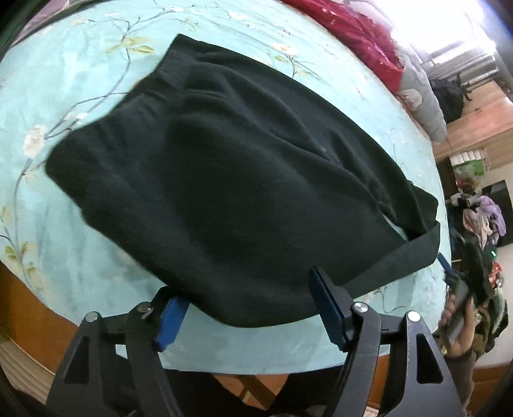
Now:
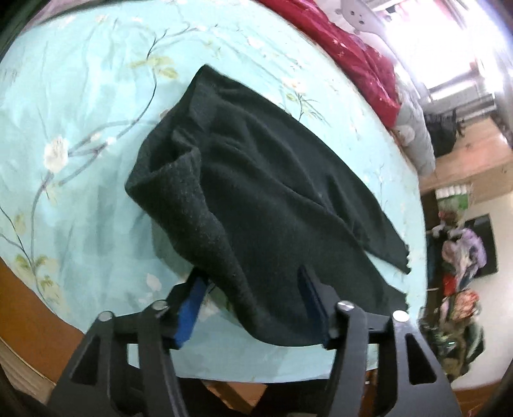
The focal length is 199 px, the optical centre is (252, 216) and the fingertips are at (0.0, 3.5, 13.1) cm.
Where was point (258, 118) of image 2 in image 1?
[241, 74]
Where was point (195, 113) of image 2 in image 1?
[166, 74]
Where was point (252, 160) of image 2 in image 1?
[238, 110]
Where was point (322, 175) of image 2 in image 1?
[324, 130]
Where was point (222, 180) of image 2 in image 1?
[202, 128]
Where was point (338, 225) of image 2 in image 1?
[350, 180]
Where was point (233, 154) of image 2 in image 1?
[213, 104]
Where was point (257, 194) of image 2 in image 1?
[245, 144]
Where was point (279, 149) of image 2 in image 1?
[269, 102]
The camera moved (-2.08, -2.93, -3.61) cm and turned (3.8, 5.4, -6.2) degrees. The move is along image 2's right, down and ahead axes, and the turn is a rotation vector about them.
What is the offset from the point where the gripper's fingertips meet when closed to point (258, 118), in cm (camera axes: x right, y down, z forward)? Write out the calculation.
In image 1: (241, 74)
Lens distortion: too large to triangulate
Estimated depth: about 24.3 cm
Right of the camera: about 0.7 cm
Down from the camera: about -13.0 cm
From the fingertips = (right, down, depth) - fingertips = (0.7, -13.0, 24.3) - (0.0, 3.5, 13.1) = (0.7, -16.5, 11.2) cm
Would closing now pinch that exact spot? no
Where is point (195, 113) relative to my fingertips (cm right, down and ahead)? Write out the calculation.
In image 1: (166, 74)
Lens distortion: too large to triangulate
Estimated depth: about 17.9 cm
Right of the camera: about -5.9 cm
Down from the camera: about -10.5 cm
From the fingertips = (right, down, depth) - fingertips = (-5.9, -10.5, 17.9) - (0.0, 3.5, 13.1) = (-5.9, -14.0, 4.8) cm
Would closing now pinch that exact spot? no
